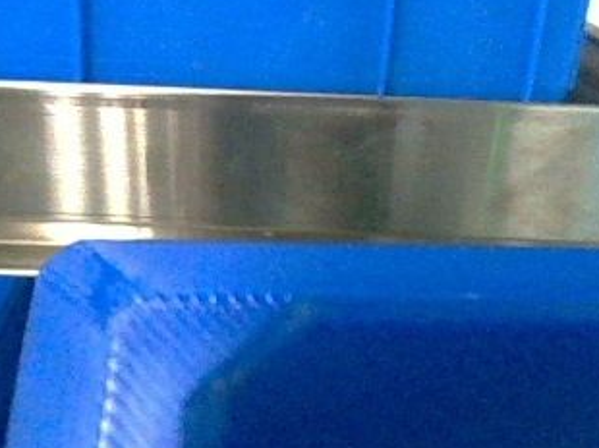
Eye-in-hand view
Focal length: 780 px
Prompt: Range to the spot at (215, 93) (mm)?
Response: The camera is 316 millimeters from the spot at (215, 93).

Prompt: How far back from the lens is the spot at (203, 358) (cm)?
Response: 8.4 centimeters, roughly.

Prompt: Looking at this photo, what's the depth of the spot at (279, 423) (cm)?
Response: That's 7.6 centimeters.

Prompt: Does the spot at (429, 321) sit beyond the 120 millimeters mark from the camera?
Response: No

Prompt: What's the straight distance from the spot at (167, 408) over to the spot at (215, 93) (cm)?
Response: It's about 24.8 centimeters.

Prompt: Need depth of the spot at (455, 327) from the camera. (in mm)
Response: 86 millimeters, roughly.

